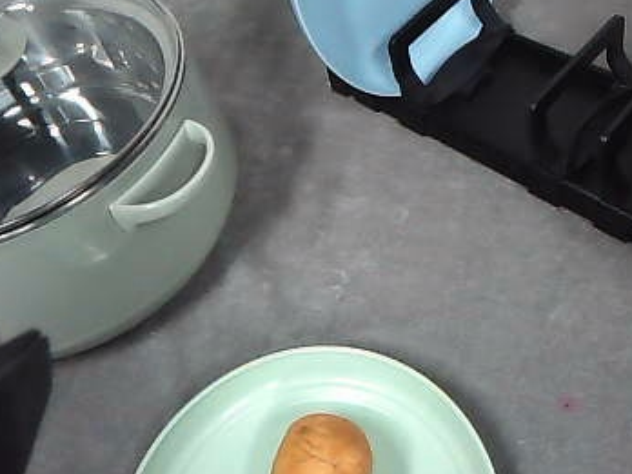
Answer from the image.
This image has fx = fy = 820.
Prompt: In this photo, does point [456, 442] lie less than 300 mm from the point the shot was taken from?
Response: no

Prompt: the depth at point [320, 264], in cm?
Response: around 55.3 cm

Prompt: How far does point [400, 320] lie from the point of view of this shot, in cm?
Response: around 51.7 cm

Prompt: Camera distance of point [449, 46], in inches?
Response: around 24.3 in

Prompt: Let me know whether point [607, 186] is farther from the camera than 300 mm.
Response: yes

